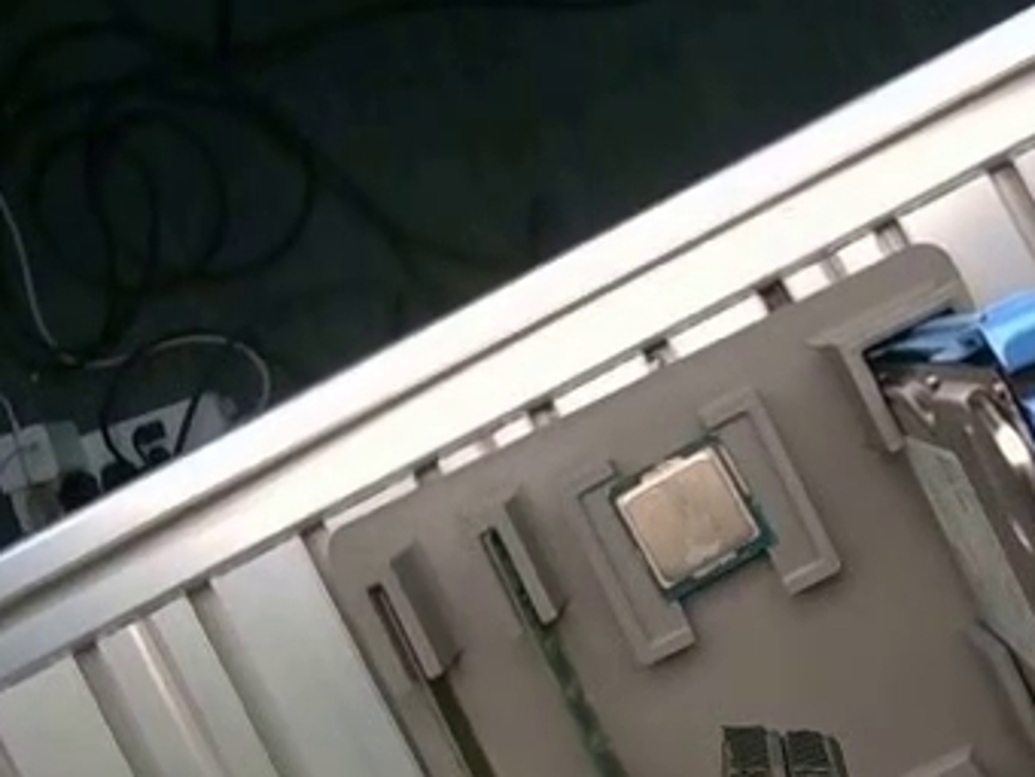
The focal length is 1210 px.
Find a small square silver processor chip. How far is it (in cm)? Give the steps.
Location: (686, 510)
Edges: (660, 463), (718, 570)
Span in pixels = sqrt((718 - 660)^2 + (570 - 463)^2) = 122 px
True span ≈ 3.5 cm
Depth = focal length * true span / span in pixels = 1210 * 3.5 / 122 = 34.7 cm
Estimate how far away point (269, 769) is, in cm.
36.8
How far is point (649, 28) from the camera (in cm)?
120.6
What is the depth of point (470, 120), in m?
1.21
